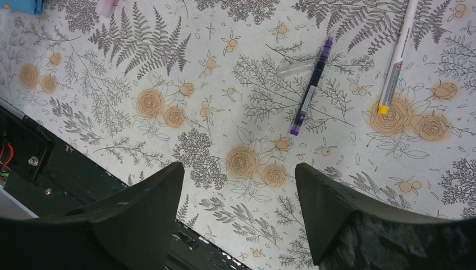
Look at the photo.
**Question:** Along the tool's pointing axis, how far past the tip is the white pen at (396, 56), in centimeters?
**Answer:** ~14 centimeters

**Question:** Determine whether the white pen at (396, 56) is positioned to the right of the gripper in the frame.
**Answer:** Yes

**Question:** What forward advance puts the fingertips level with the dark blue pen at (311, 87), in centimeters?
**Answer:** ~13 centimeters

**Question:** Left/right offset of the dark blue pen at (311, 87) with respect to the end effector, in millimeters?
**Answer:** 79 millimeters right

